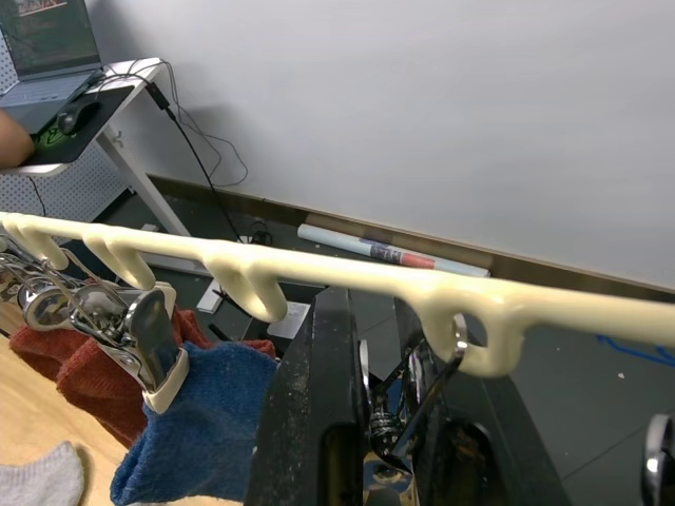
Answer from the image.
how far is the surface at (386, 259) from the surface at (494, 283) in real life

Roughly 1151 millimeters in a straight line.

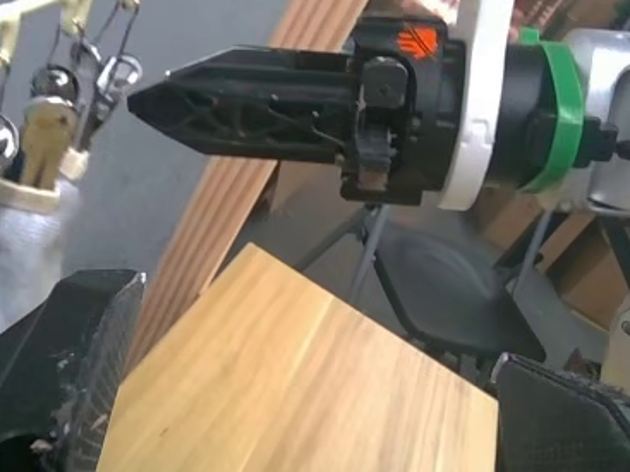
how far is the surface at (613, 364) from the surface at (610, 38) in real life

Roughly 126 millimeters in a straight line.

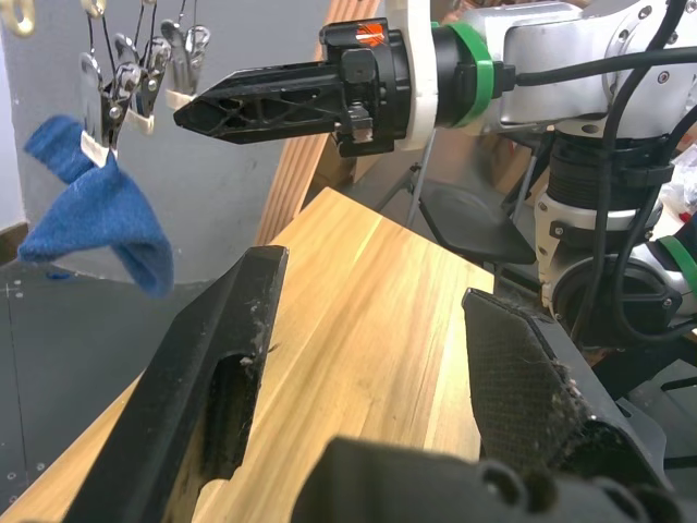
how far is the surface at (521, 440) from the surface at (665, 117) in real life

Roughly 207 millimeters in a straight line.

